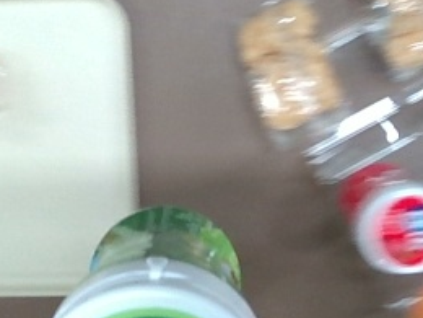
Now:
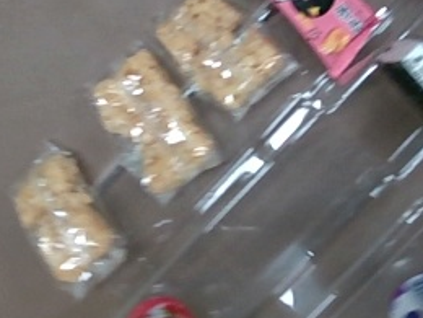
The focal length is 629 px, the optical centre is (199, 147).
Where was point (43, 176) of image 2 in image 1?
[284, 16]
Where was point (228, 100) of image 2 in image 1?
out of view
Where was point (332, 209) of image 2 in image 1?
out of view
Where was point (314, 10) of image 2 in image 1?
out of view
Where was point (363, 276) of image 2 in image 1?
out of view
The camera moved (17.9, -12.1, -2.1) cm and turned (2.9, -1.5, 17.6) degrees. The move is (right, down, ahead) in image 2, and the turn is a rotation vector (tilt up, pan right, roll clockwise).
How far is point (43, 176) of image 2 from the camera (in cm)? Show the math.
Match in image 1: (284, 16)
Lens distortion: small
Without the rotation = (284, 16) rotated by (-2.9, 1.5, -17.6) degrees = (261, 26)
Parallax in x = 261 - 43 = 218 px
Pixels from centre = 261 - 199 = 62 px
Depth = (focal length × move right - pixels from centre × move ahead) / parallax = (629 × 17.9 - 62 × (-2.1)) / 218 = (11259.1 - (-130.2)) / 218 = 11389.3 / 218 = 52.2 cm
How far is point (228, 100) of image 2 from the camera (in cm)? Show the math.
Match in image 1: out of view, so can't triangulate
Depth ≈ 48.7 cm
